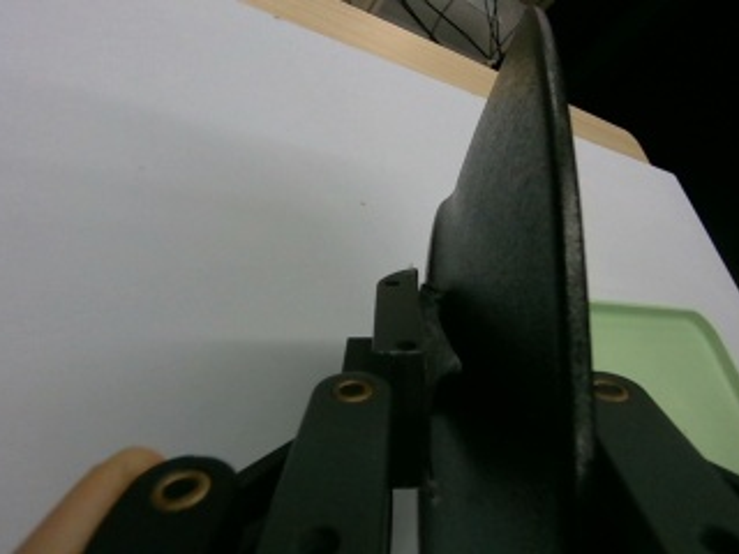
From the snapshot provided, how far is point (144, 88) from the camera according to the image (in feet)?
0.961

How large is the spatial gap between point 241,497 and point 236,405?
17.9 centimetres

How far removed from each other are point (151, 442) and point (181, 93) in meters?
0.201

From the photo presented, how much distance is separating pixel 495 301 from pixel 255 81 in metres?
0.309

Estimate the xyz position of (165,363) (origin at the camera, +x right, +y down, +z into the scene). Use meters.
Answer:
(-0.089, 0.038, 0.227)

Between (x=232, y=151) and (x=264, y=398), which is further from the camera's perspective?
(x=232, y=151)

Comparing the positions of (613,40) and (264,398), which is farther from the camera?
(613,40)

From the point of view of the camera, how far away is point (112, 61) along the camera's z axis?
29.1cm

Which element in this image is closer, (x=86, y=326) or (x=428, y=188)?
(x=86, y=326)

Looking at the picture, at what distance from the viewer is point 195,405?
0.225m

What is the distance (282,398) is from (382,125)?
0.232m

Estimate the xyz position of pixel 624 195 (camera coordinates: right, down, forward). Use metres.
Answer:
(0.299, -0.096, 0.565)

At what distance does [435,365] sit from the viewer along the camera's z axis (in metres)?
0.094

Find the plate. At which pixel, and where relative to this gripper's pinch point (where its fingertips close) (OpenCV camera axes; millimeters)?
(516, 266), offset (4, -9, -39)

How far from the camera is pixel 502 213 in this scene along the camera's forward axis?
0.267 feet

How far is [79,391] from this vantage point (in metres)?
0.206

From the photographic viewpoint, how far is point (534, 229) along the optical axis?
6.9cm

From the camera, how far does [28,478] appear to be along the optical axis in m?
0.186
